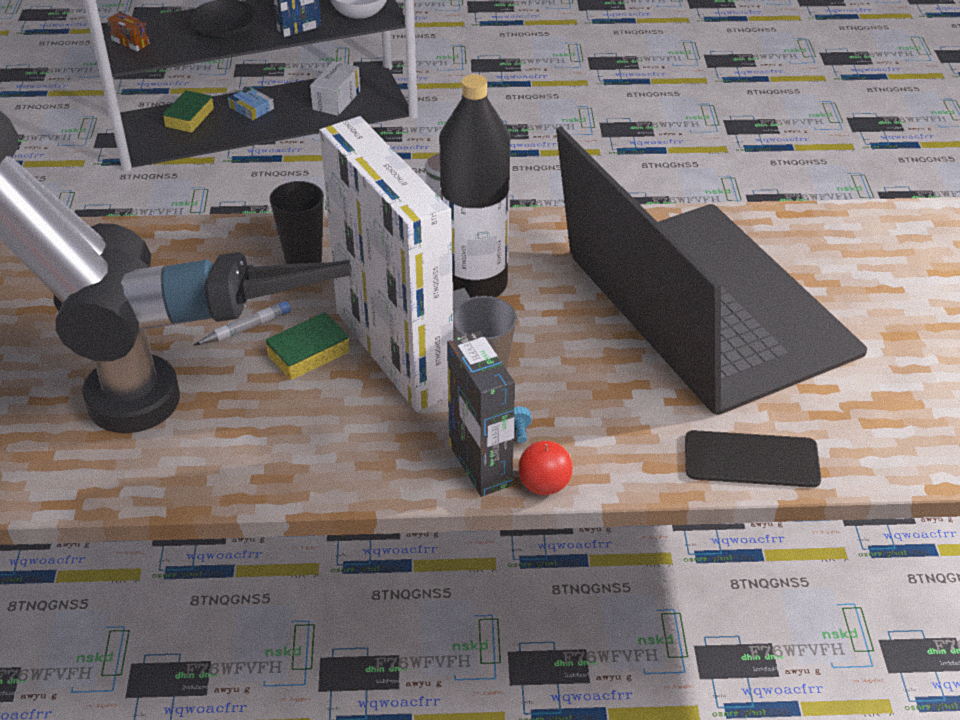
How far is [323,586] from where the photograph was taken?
89.60 inches

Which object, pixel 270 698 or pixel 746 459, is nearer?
pixel 746 459

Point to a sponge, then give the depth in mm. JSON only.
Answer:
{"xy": [307, 345], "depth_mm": 1695}

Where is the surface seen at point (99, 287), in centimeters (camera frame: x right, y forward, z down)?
(-40.6, 145.1, -7.7)

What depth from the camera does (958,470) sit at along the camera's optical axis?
1584 mm

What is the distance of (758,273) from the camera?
182.5 cm

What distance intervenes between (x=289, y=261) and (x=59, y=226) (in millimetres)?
436

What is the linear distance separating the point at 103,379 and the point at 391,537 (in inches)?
33.58

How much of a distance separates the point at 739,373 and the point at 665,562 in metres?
0.71

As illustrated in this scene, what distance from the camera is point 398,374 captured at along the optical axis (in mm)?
1659

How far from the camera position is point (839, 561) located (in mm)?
2315

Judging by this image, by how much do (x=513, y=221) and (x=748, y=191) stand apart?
4.245ft

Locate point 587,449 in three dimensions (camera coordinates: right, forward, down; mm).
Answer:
(127, 1608, 106)

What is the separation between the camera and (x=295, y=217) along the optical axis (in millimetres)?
1768

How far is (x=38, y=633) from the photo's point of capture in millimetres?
2207

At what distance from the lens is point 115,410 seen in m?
1.60

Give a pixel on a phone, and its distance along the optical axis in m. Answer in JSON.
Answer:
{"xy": [752, 458], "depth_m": 1.587}

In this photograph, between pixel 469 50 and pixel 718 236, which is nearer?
pixel 718 236

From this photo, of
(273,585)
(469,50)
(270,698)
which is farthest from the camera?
(469,50)
